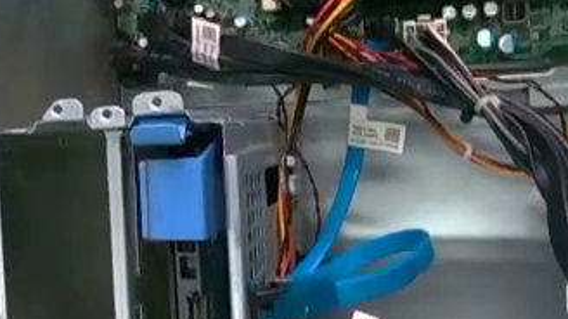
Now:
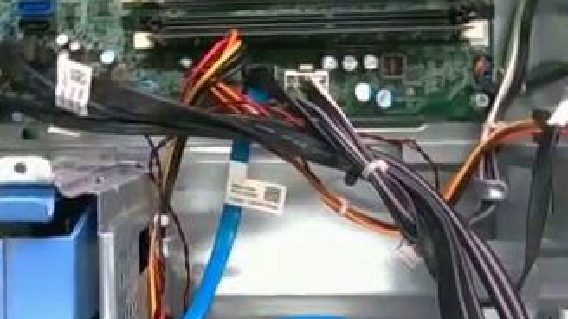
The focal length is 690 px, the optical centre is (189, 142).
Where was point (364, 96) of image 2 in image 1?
[486, 42]
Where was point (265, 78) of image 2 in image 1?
[385, 30]
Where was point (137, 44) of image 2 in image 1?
[265, 6]
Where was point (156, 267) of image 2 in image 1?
[285, 203]
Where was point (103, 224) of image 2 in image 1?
[227, 149]
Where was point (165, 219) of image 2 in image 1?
[291, 160]
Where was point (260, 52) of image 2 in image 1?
[382, 9]
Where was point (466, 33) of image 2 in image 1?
out of view
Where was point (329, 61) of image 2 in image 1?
[449, 10]
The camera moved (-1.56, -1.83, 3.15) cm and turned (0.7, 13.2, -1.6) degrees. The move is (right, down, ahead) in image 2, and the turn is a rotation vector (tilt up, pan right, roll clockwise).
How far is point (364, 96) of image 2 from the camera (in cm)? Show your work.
In image 1: (486, 42)
Lens distortion: small
Corrected for the turn = (486, 42) rotated by (-0.7, -13.2, 1.6) degrees = (314, 63)
Parallax in x = 314 - 364 = -50 px
Pixels from centre = 314 - 189 = 125 px
Depth = (focal length * move right - pixels from centre * move ahead) / parallax = (690 * (-1.56) - 125 * 3.15) / (-50) = (-1076.4 - 393.75) / (-50) = -1470.15 / (-50) = 29.4 cm
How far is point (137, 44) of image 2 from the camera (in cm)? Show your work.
In image 1: (265, 6)
Lens distortion: small
Corrected for the turn = (265, 6) rotated by (-0.7, -13.2, 1.6) degrees = (109, 15)
Parallax in y = 15 - 44 = -29 px
Pixels from centre = 15 - 142 = -127 px
Depth = (focal length * move down - pixels from centre * move ahead) / parallax = (690 * (-1.83) - (-127) * 3.15) / (-29) = (-1262.7 - (-400.05)) / (-29) = -862.65 / (-29) = 29.7 cm
